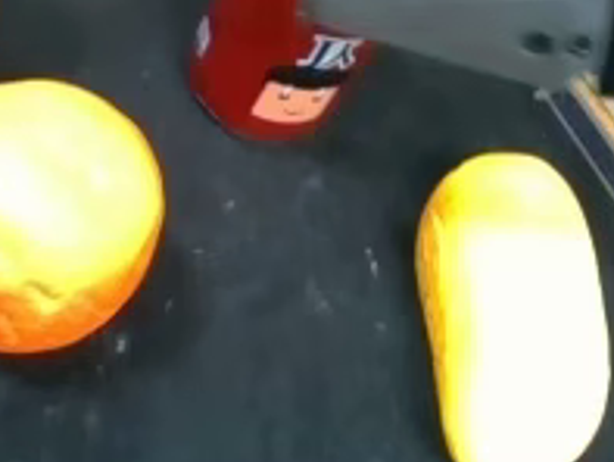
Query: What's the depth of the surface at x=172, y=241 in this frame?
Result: Roughly 33.9cm.
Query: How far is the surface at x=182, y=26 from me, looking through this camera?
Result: Roughly 38.4cm.
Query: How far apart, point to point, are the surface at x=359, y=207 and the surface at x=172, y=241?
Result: Roughly 7.6cm.
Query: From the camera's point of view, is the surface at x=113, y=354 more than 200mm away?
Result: Yep.
